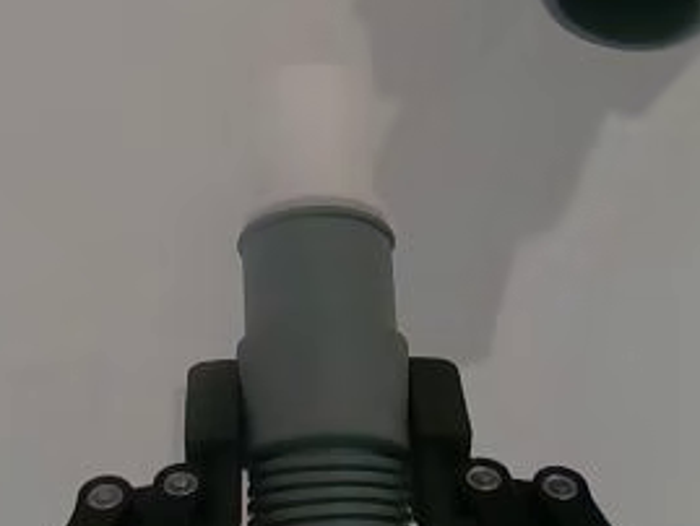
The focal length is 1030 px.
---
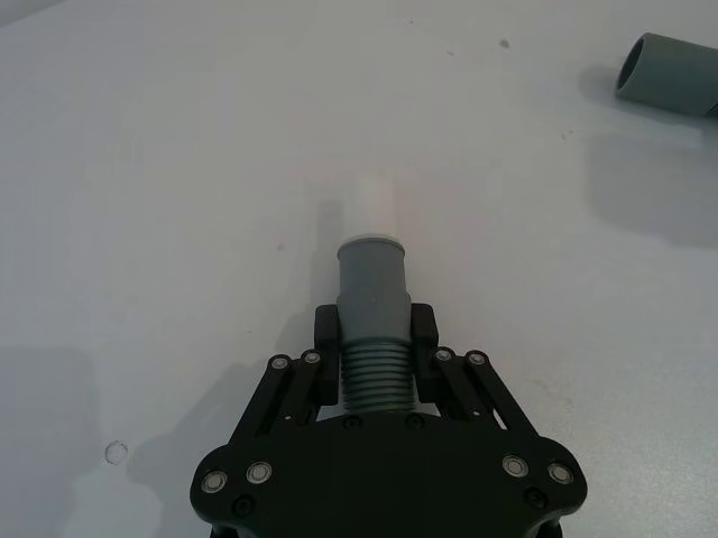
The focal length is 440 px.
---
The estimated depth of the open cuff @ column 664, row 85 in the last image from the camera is 22.3 centimetres.
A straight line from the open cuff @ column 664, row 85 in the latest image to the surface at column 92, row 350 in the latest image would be 29.8 centimetres long.
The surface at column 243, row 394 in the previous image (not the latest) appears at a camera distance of 16.2 centimetres.
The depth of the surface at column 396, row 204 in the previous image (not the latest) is 28.0 centimetres.
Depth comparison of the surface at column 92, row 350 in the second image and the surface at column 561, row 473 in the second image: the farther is the surface at column 92, row 350 in the second image.
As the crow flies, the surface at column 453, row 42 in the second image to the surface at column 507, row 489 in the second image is 24.6 centimetres.
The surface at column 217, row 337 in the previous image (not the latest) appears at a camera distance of 28.1 centimetres.
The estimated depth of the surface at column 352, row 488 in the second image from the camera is 9.7 centimetres.
